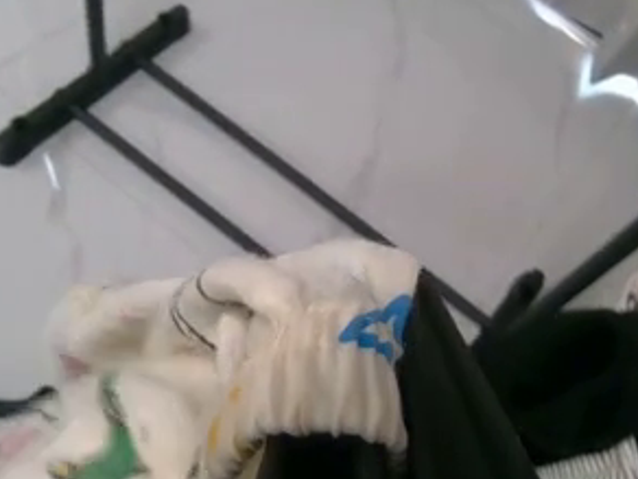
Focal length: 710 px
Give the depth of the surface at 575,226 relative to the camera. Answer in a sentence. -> The surface at 575,226 appears at a camera distance of 120.5 cm.
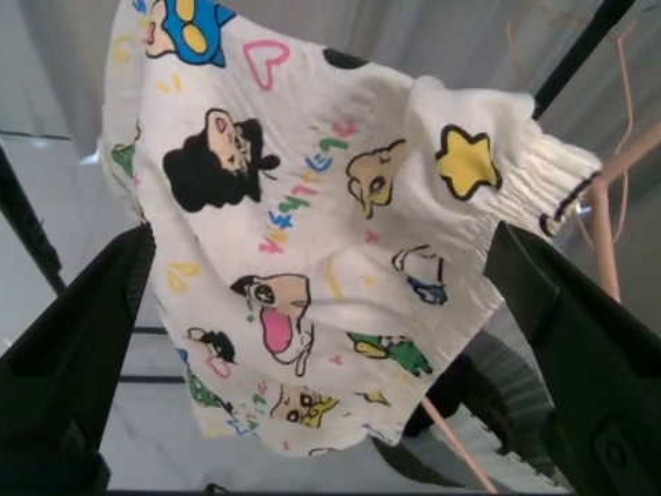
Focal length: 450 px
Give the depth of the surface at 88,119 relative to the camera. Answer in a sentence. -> The surface at 88,119 appears at a camera distance of 138.2 cm.
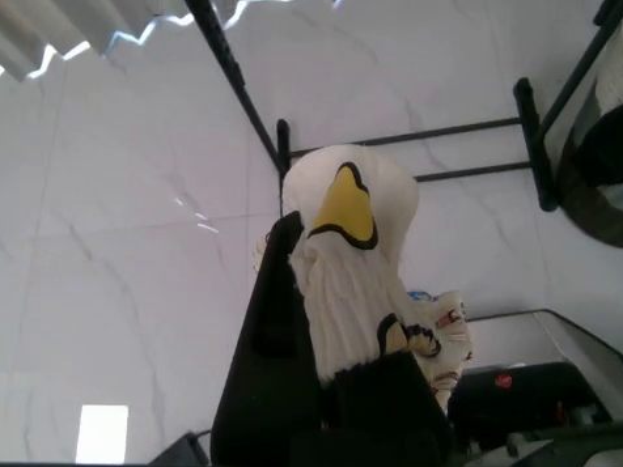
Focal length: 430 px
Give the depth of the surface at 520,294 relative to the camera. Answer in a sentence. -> The surface at 520,294 appears at a camera distance of 112.8 cm.
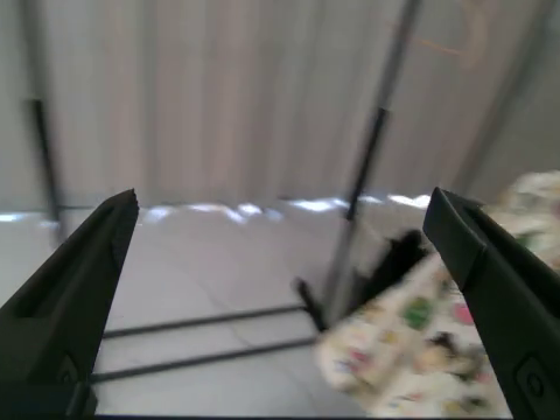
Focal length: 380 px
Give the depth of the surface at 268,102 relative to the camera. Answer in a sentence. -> The surface at 268,102 appears at a camera distance of 153.6 cm.
